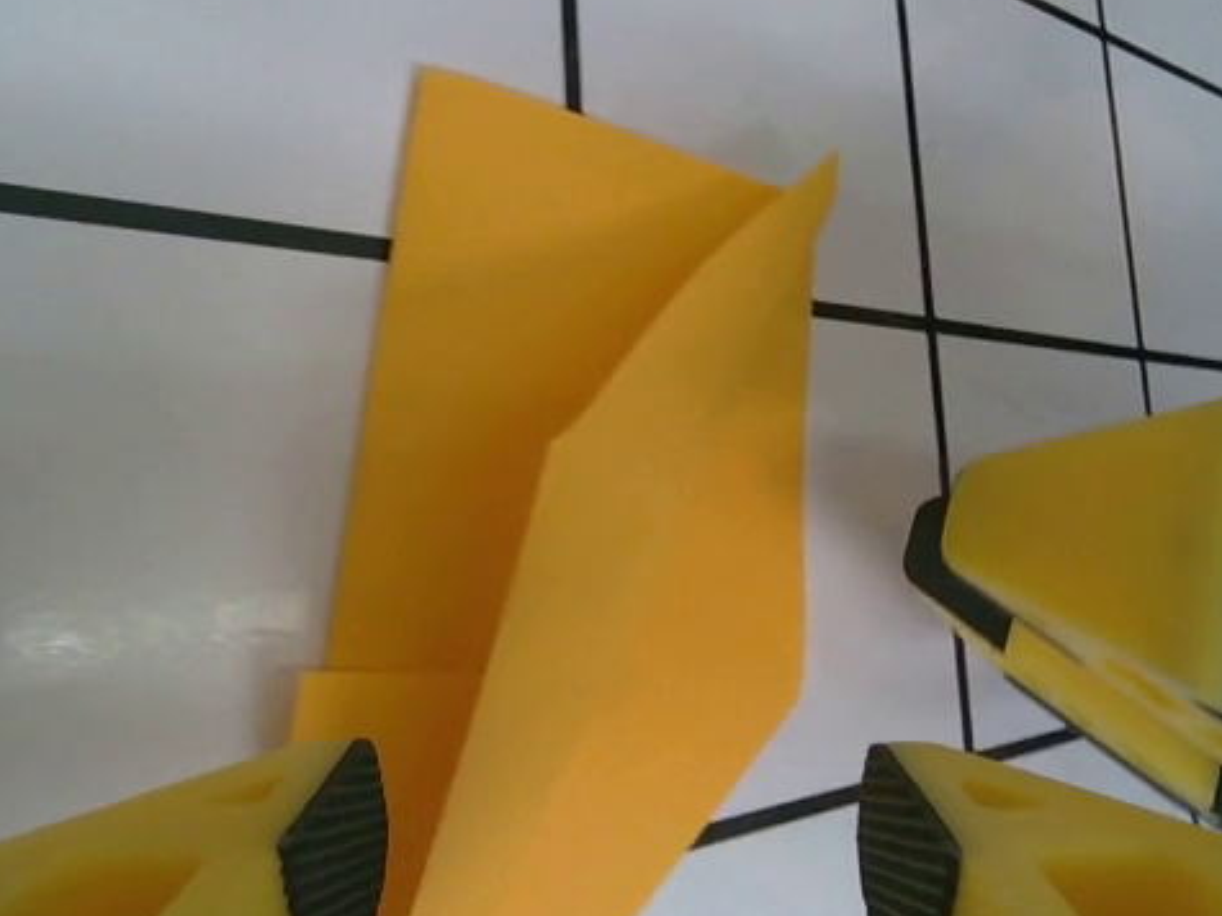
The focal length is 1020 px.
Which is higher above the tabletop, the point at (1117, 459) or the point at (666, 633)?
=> Of the point at (1117, 459) and the point at (666, 633), the point at (1117, 459) is higher.
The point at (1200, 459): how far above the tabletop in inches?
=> The point at (1200, 459) is 3.7 inches above the tabletop.
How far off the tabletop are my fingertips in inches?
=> The tool tip's height over the tabletop is 2.6 inches.
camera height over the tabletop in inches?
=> The lens's height over the tabletop is 5.7 inches.
